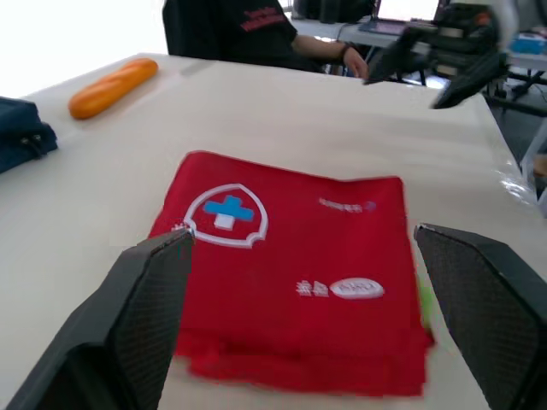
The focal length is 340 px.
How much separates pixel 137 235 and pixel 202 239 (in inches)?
4.32

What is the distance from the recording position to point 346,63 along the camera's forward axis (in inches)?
48.38

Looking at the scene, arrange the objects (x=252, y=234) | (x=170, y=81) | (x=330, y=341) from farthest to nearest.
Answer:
1. (x=170, y=81)
2. (x=252, y=234)
3. (x=330, y=341)

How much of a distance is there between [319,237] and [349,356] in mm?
79

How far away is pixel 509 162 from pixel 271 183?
1.126 ft

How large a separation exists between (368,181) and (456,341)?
7.61 inches

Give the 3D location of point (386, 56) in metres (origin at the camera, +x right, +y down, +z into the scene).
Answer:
(0.112, -0.149, 0.333)

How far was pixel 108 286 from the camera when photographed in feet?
0.22

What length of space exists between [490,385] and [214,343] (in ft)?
0.44

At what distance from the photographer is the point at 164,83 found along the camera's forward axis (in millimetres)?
619

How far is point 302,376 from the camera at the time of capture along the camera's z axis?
0.17 metres

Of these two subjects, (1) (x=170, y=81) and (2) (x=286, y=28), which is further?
(2) (x=286, y=28)

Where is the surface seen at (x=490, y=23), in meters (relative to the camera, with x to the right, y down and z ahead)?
(0.184, -0.156, 0.284)

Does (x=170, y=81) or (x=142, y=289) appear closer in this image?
(x=142, y=289)

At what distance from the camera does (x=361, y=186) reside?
10.36 inches

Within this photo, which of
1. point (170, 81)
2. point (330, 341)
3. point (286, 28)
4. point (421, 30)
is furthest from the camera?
point (286, 28)

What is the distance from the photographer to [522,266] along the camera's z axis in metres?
0.07

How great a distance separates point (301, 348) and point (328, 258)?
6.1cm

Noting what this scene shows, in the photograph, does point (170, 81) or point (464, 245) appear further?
point (170, 81)

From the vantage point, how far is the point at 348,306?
0.19m

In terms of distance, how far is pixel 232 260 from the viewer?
0.20 m

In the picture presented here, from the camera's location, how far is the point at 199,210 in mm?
226

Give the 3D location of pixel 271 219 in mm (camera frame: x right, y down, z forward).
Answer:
(-2, 9, 231)
